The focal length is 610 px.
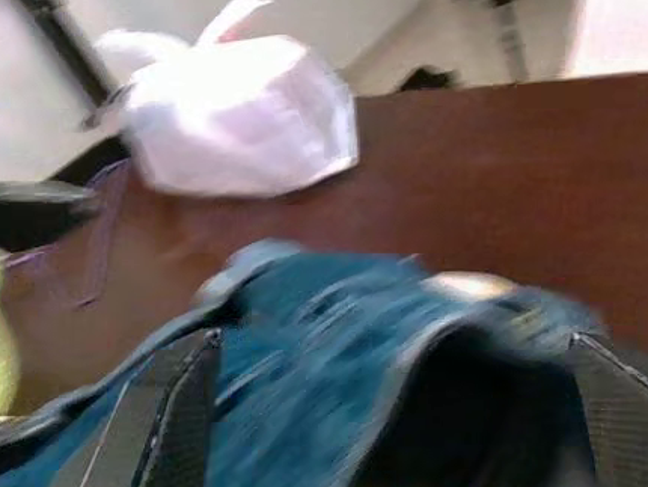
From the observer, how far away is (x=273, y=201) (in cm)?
57.1

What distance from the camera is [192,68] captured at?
0.548 m

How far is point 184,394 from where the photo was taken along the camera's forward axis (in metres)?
0.088

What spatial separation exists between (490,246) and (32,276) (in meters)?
0.524

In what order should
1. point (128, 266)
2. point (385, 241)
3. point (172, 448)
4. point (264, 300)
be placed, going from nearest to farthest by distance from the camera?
point (172, 448) → point (264, 300) → point (385, 241) → point (128, 266)

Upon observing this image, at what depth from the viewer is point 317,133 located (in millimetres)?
542

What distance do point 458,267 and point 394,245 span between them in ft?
0.208

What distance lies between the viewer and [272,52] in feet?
1.771

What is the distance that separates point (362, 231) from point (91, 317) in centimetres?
26.3

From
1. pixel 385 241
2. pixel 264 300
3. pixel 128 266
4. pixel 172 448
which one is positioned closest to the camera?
pixel 172 448

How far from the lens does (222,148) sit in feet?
1.784

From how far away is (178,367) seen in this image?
92 millimetres

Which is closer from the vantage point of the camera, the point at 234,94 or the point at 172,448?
the point at 172,448

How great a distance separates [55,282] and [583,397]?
24.79 inches

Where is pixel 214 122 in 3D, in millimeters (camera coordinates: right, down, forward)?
(-94, -104, 531)

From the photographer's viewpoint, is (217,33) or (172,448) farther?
(217,33)

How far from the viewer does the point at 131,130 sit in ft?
1.952

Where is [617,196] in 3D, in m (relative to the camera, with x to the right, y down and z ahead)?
(0.174, -0.028, 0.356)

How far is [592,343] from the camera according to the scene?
0.328 ft

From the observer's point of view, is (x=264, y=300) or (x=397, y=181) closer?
(x=264, y=300)

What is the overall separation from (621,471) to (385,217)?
0.376m

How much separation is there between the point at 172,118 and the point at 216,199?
0.113 meters

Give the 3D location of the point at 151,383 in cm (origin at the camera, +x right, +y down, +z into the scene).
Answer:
(-2.5, 2.0, 8.7)
